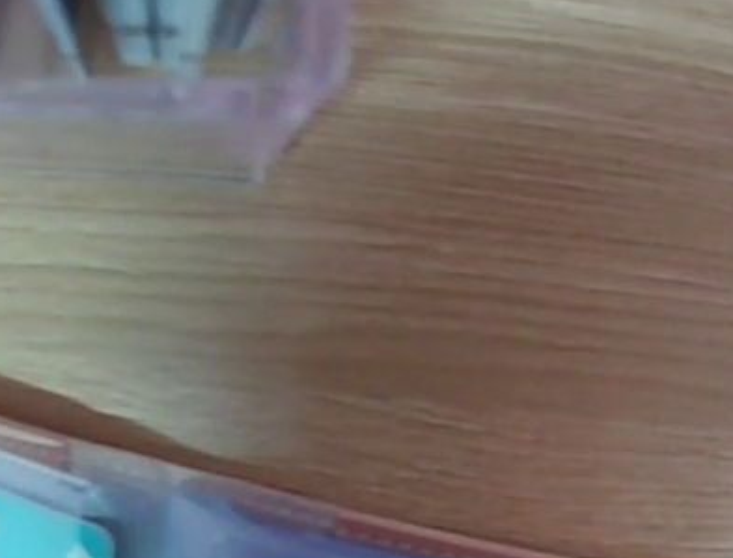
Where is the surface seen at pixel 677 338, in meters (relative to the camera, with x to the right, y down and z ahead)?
(0.043, 0.008, 0.102)

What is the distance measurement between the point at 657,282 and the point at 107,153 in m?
0.082

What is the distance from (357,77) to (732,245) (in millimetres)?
57

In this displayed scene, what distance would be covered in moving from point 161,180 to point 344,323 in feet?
0.112

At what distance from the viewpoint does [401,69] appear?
0.348 feet

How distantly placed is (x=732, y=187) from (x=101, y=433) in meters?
0.101

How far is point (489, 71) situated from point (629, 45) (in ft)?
0.067

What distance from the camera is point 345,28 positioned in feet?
0.351

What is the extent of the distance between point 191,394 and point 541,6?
0.247 feet

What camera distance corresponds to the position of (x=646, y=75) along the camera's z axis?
100 millimetres

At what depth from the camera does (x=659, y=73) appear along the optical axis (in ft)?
0.328

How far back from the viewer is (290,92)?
0.109m

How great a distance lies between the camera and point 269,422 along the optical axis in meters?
0.112

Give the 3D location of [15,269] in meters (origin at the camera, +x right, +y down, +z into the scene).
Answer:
(-0.056, -0.002, 0.118)

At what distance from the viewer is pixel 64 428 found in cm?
11.8

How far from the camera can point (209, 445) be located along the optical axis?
0.375ft

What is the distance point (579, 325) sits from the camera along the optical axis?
10.4cm

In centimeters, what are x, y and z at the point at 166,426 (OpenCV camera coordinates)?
(-3.0, 2.2, 11.5)
